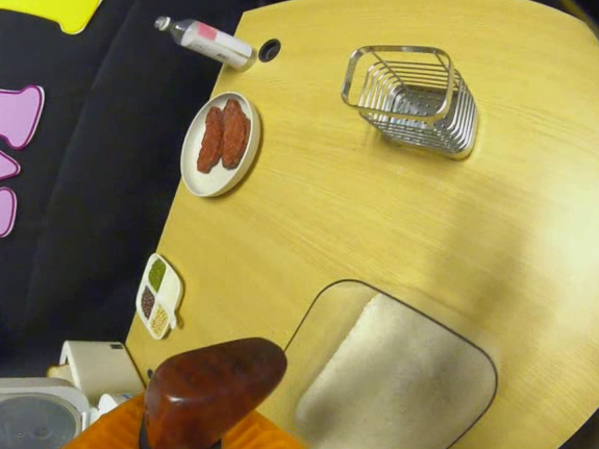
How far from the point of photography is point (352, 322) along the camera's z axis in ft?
1.09

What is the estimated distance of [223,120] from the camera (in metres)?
0.54

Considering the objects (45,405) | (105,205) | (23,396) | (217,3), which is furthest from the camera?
(217,3)

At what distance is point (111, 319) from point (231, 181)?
1.691 feet

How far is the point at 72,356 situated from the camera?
1.679ft

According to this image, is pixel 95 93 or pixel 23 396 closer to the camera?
pixel 23 396

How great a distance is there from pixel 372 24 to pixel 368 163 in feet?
0.75

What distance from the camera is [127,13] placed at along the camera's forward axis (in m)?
0.55

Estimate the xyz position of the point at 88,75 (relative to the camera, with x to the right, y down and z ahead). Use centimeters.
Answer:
(-40.3, -37.4, 53.1)

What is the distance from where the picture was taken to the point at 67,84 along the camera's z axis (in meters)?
0.51

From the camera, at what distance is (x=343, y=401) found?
0.31m

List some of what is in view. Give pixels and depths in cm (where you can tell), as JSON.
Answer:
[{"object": "spoon", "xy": [213, 391], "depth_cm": 7.6}, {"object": "cooker", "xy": [29, 422], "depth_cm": 28.4}, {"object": "wire chopstick holder", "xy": [414, 97]}, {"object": "small compartment dish", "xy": [159, 295], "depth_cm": 57.7}]

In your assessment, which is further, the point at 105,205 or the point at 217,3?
the point at 217,3

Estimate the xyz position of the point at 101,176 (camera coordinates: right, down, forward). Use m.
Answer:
(-0.405, -0.123, 0.603)

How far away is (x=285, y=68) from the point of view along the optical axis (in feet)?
1.57

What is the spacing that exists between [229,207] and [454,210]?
1.119ft

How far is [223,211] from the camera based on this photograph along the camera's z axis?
1.719 ft

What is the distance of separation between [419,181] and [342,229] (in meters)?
0.11
